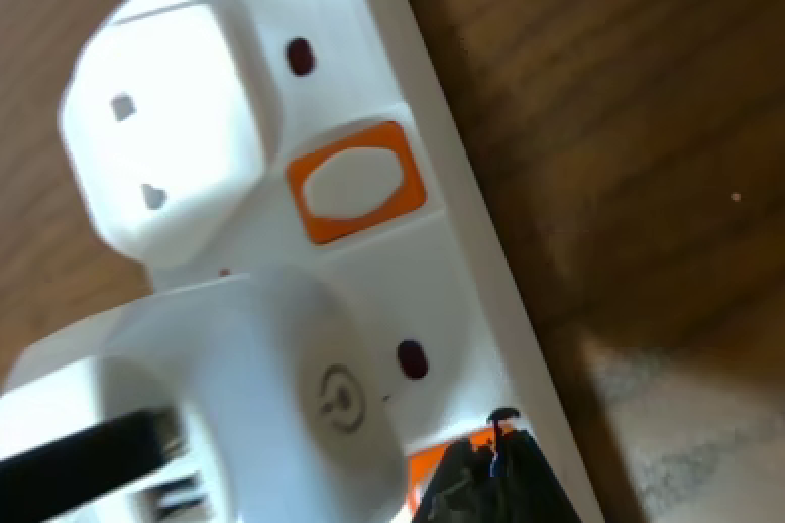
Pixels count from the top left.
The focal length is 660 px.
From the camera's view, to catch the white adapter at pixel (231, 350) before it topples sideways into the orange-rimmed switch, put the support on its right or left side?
Right.
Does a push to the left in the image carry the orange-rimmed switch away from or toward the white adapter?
Toward.
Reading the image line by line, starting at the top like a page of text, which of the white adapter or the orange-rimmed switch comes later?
The white adapter.
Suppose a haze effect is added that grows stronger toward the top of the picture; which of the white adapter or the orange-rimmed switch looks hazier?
The orange-rimmed switch.
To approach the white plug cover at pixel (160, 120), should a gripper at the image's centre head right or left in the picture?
Left.
